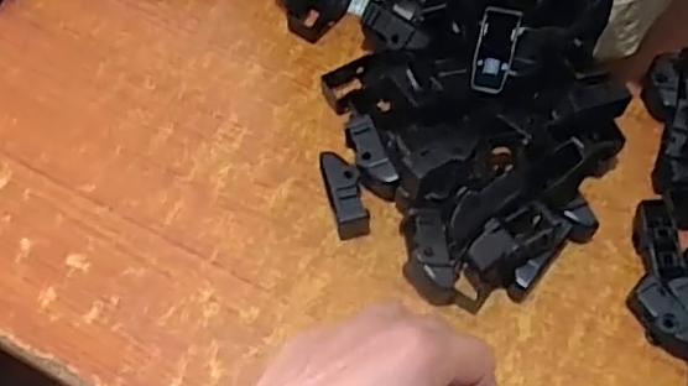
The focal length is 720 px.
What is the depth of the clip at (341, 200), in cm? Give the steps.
Endpoints: (332, 151), (355, 237)
Physical size ≈ 5.0 cm
Size in the image = sqrt((355 - 332)^2 + (237 - 151)^2) = 89 px
Distance = focal length * physical size / size in the image = 720 * 5.0 / 89 = 40.4 cm
